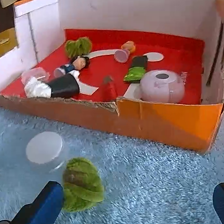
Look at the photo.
closest between the surface at 107,196 and the white round lidded jar at pixel 45,149: surface at 107,196
further back: the doll at pixel 80,63 or the orange cardboard box at pixel 164,120: doll
the white round lidded jar at pixel 45,149 ↔ the doll at pixel 80,63 distance (cm): 13.8
